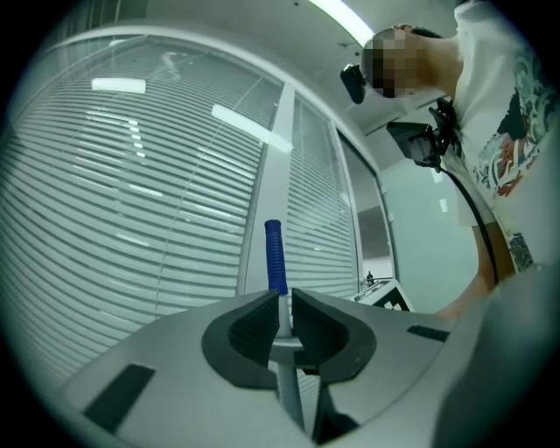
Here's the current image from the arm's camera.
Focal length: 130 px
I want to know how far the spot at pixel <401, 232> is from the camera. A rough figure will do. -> 112 centimetres
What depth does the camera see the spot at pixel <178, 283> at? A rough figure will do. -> 19 centimetres
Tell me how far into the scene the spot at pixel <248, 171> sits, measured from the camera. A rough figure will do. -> 36 centimetres
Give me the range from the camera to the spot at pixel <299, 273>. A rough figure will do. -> 36 centimetres
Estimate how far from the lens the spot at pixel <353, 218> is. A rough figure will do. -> 63 centimetres
